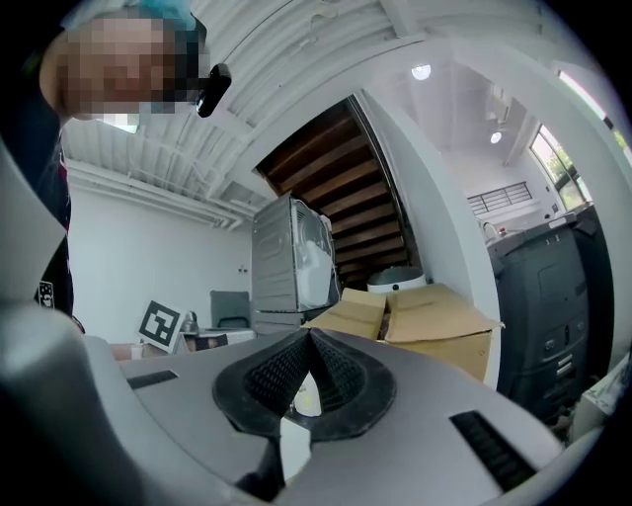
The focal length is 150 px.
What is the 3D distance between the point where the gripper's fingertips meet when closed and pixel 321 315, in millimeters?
592

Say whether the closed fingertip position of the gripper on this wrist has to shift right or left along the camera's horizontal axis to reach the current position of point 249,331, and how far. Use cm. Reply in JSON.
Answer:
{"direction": "left", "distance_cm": 11.1}

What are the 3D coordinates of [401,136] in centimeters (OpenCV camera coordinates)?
(48.3, -64.5, 63.7)

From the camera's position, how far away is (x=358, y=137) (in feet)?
4.08

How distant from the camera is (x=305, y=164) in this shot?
1570 mm

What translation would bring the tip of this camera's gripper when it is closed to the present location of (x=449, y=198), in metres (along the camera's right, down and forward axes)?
(0.522, -0.262, 0.328)

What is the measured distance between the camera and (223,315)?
1.86 meters

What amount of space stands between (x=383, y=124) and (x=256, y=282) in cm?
160.3

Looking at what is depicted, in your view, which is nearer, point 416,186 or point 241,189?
point 416,186

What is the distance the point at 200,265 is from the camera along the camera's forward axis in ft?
6.40

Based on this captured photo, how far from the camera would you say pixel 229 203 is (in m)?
1.88

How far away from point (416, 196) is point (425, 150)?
0.53m

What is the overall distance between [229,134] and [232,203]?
90.3cm

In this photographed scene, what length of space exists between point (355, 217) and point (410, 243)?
832 mm

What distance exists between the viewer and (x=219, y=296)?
1.91 m

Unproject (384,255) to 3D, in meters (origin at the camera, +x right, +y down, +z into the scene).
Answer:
(1.070, 0.039, 2.153)

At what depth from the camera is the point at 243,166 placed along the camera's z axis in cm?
141.9

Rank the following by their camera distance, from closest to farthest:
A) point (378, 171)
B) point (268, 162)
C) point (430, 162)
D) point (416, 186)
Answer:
point (430, 162), point (416, 186), point (378, 171), point (268, 162)

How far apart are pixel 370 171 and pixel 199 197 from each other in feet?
8.16

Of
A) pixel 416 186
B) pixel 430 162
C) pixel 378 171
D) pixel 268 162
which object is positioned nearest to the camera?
pixel 430 162

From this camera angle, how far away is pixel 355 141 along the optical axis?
1259mm

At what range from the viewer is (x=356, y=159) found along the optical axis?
1.40 meters

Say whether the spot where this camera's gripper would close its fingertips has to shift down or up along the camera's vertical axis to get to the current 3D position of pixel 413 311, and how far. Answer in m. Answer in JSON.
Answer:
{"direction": "down", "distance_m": 0.139}

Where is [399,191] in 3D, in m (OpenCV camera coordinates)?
(1.109, -0.805, 1.716)

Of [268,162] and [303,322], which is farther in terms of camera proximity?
[268,162]

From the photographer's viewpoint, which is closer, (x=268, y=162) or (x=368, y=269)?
(x=268, y=162)

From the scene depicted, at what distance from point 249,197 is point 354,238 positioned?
1739mm
